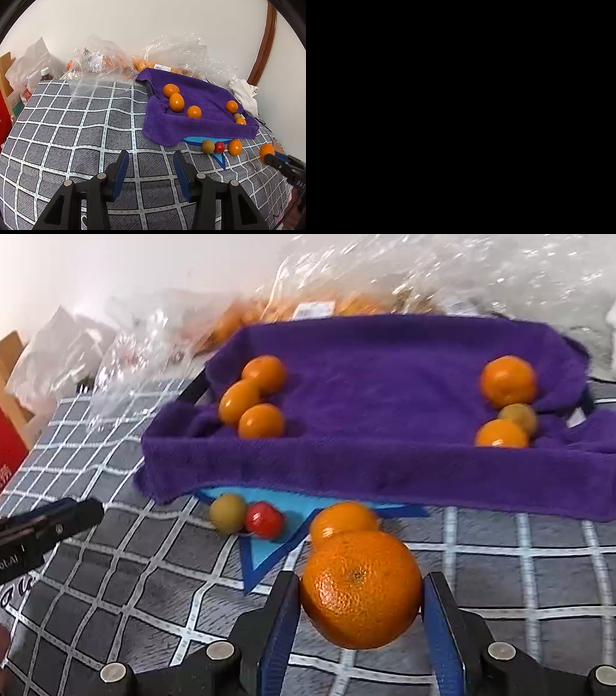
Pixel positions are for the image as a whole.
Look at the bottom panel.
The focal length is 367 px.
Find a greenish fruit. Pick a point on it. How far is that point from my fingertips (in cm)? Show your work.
Where the fingertips would meet: at (363, 590), depth ≈ 12.9 cm
Greenish fruit: at (227, 514), depth ≈ 20.6 cm
Forward = object depth - fingertip depth = 20.6 - 12.9 = 7.7 cm
Right of the fingertips ≈ -8.0 cm
Down from the fingertips ≈ -2.2 cm
Total distance = √(forward² + right² + down²) = √(7.7² + (-8.0)² + (-2.2)²) = 11.3 cm
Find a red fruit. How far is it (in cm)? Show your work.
Position in the image: (265, 519)
Edges: (247, 511), (283, 532)
Span in the image = √((283 - 247)² + (532 - 511)²) = 42 px
Actual span ≈ 2.4 cm
Distance = focal length · actual span / span in the image = 367 · 2.4 / 42 = 21.0 cm
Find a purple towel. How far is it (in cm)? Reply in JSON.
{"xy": [390, 465], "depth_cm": 20.4}
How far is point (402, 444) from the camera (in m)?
0.20
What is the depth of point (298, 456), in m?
0.21
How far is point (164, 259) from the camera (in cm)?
45.1
